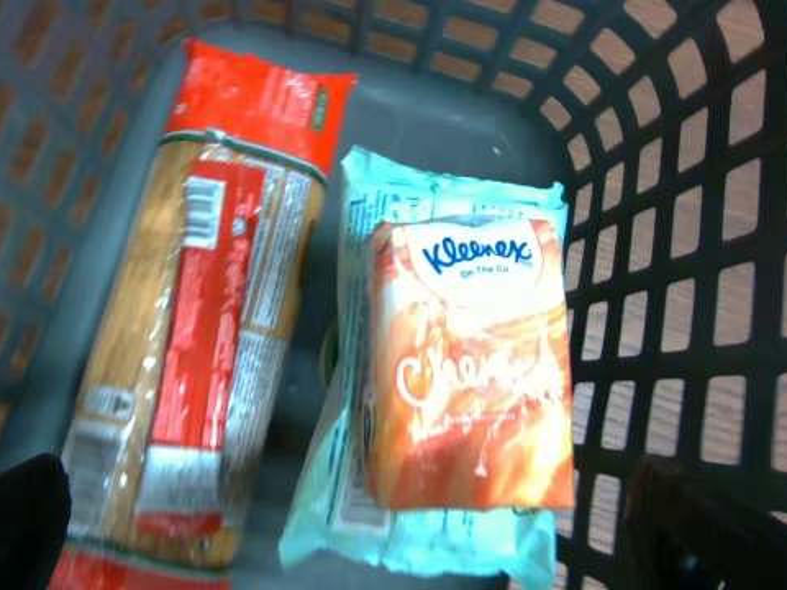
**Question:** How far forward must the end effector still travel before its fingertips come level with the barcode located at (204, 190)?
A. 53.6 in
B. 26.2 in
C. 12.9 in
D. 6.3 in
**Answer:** D. 6.3 in

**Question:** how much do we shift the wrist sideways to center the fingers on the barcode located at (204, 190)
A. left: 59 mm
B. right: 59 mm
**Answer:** A. left: 59 mm

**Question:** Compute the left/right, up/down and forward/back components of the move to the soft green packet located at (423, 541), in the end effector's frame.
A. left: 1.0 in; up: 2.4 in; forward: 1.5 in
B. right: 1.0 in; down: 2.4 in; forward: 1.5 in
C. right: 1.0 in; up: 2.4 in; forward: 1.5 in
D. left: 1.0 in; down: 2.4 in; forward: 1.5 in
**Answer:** B. right: 1.0 in; down: 2.4 in; forward: 1.5 in

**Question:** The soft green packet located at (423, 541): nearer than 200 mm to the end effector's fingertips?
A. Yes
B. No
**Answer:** A. Yes

